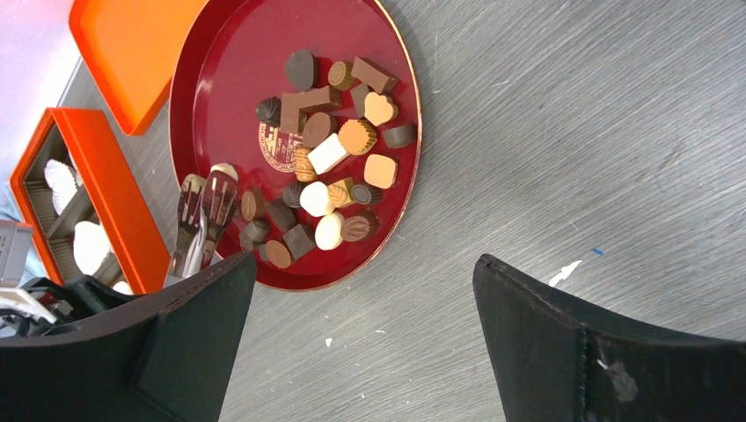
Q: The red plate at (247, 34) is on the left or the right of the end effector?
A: left
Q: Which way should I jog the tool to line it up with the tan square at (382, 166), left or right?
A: right
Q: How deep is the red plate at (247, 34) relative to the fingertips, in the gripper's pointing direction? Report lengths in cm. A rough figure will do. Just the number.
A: 30
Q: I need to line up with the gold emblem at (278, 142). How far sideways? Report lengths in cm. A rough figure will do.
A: 9 left
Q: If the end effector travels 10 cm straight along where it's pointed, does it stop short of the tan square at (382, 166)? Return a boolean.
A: true
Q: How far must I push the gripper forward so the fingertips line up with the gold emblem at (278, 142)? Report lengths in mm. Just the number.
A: 218
